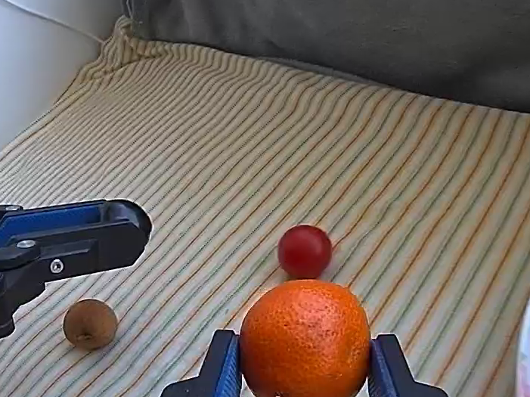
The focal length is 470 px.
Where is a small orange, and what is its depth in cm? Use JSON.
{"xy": [306, 339], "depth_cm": 10.7}
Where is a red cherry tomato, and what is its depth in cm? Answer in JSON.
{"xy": [306, 246], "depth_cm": 20.9}
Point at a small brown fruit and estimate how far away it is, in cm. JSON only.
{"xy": [88, 325], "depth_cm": 20.6}
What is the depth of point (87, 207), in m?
0.18
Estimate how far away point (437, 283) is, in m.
0.20
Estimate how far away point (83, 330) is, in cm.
20.5
